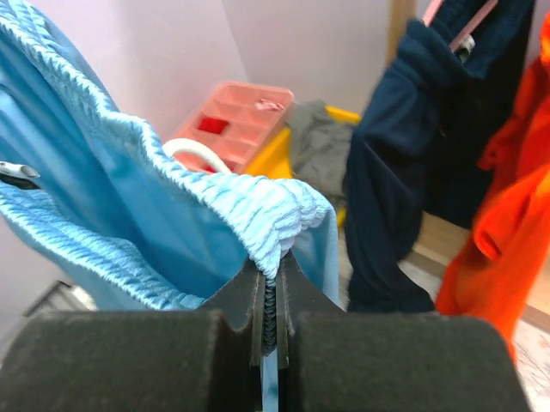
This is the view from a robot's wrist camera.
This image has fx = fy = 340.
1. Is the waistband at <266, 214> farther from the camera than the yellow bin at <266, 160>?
no
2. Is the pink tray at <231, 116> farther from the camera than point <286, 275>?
yes
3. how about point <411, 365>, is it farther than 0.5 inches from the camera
yes
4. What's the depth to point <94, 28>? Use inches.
Somewhere near 24.9 inches.
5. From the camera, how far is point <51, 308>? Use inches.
Somewhere near 28.9 inches.
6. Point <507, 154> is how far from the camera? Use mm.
Estimated at 520 millimetres.
